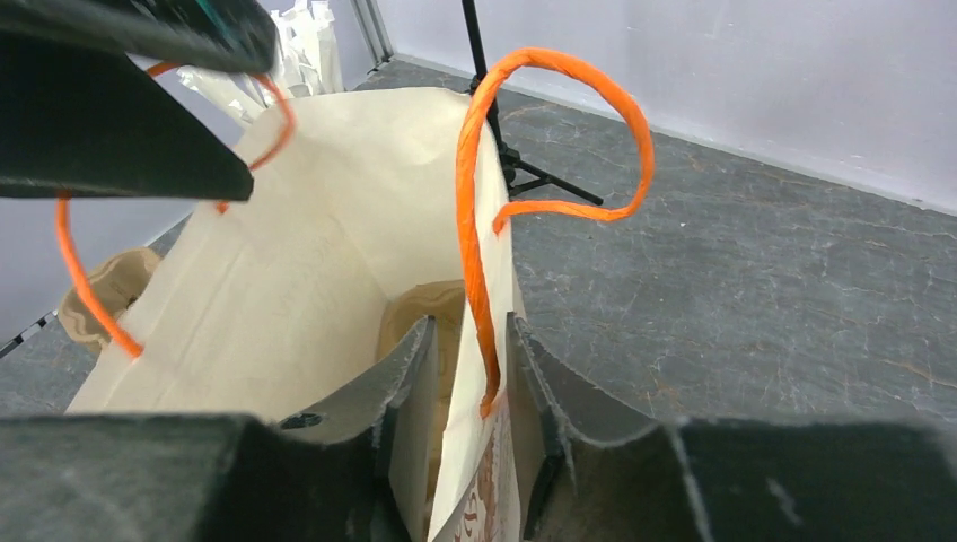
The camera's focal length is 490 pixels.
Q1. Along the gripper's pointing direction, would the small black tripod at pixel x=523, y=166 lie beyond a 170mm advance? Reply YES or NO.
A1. YES

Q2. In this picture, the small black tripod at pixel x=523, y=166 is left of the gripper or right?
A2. Should be right.

